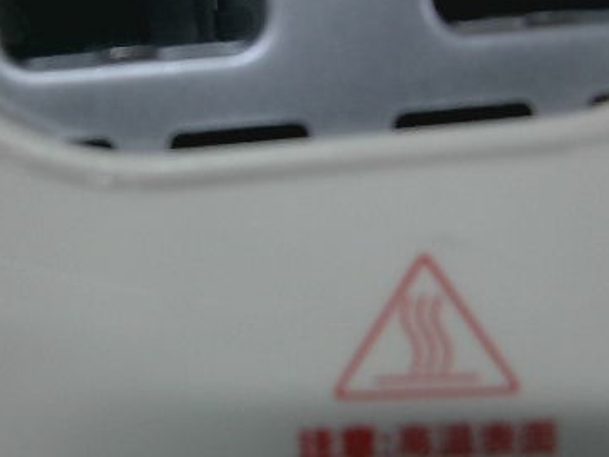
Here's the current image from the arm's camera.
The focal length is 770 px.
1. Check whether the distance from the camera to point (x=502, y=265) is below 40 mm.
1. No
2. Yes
1. No
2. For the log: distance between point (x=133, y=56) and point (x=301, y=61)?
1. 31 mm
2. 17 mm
2. 17 mm
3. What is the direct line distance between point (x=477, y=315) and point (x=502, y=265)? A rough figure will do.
5 mm.
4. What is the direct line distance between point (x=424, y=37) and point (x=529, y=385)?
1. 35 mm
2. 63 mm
1. 35 mm
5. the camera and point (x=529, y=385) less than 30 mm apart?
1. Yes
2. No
2. No
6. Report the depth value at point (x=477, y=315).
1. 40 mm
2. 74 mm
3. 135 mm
2. 74 mm
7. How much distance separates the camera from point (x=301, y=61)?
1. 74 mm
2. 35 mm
1. 74 mm
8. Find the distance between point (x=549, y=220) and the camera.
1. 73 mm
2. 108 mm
1. 73 mm
